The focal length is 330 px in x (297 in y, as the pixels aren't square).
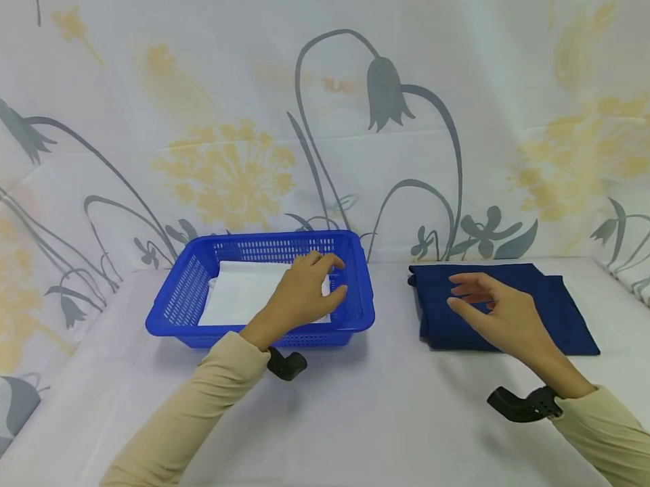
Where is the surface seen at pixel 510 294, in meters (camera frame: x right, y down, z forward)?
(0.216, 0.067, 0.407)

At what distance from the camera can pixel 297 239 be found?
2.265 feet

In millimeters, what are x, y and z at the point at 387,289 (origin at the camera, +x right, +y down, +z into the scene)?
(123, 102, 668)

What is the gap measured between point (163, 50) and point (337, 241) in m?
0.465

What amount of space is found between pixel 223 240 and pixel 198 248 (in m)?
0.055

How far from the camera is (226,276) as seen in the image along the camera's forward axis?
66.5cm

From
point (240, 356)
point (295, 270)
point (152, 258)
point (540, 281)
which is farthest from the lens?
point (152, 258)

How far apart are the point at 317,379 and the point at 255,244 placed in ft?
1.070

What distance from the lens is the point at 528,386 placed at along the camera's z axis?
1.642 ft

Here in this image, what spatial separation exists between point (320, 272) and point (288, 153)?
26.5 cm

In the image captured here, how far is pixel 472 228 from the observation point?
681mm

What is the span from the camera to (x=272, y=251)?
69.6 centimetres

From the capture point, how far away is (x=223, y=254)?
696 mm

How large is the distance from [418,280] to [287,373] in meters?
0.346

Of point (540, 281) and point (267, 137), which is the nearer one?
point (267, 137)

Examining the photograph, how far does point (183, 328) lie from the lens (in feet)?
1.740

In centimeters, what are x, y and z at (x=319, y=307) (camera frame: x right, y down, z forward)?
(-0.7, 8.7, 40.3)

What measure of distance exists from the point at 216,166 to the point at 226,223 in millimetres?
140

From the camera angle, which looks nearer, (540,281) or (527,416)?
(527,416)

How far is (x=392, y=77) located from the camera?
0.481 meters

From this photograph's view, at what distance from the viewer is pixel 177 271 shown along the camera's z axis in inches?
23.16

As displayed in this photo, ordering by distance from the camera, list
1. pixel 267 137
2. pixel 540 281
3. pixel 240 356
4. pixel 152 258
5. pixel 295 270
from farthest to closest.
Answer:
pixel 152 258 > pixel 540 281 > pixel 267 137 > pixel 295 270 > pixel 240 356

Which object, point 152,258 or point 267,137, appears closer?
point 267,137
